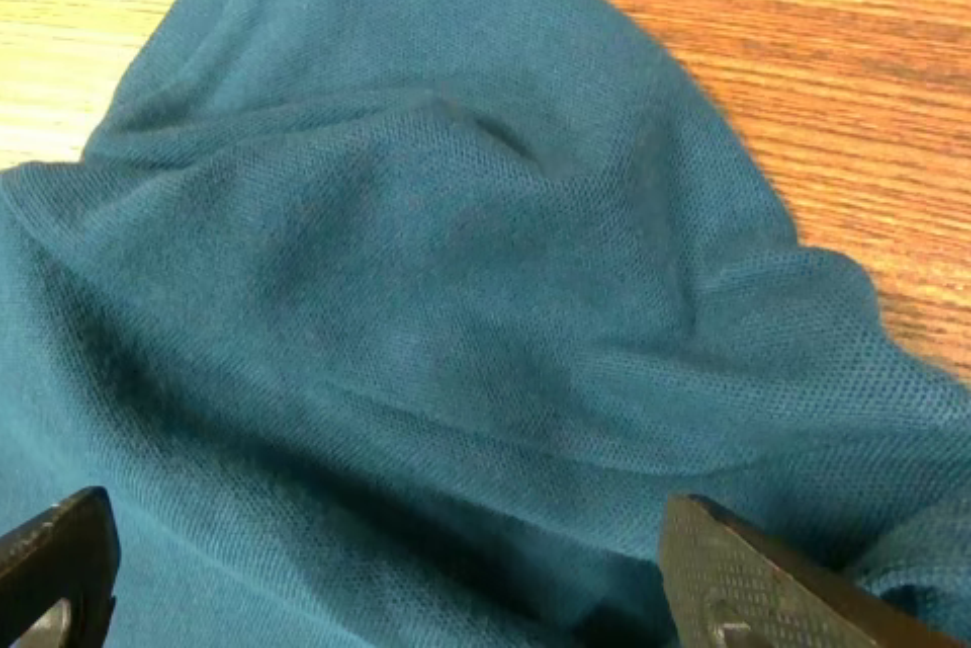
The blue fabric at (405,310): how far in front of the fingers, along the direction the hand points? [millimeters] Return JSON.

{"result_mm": 58}

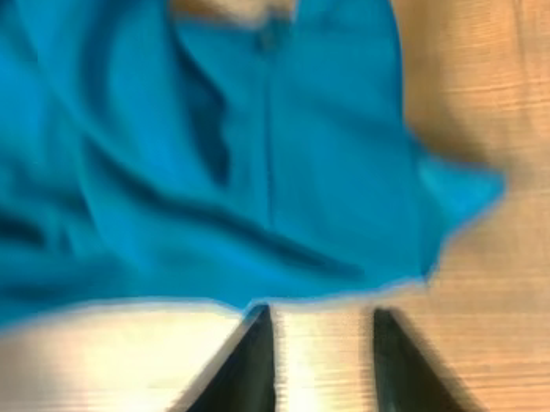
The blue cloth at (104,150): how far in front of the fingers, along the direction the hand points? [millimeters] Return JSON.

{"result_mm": 218}

